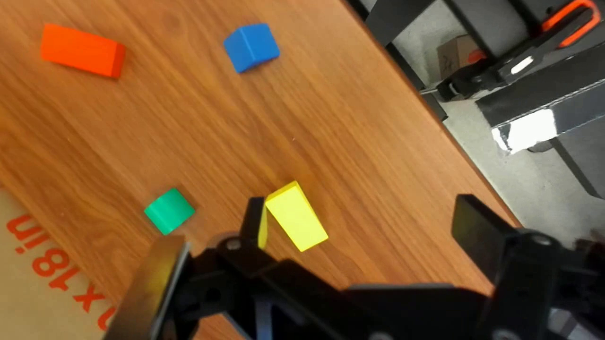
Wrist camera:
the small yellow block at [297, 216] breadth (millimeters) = 33
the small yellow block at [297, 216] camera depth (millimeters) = 299
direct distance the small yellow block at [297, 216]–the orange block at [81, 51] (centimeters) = 22.2
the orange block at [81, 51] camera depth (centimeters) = 28.1
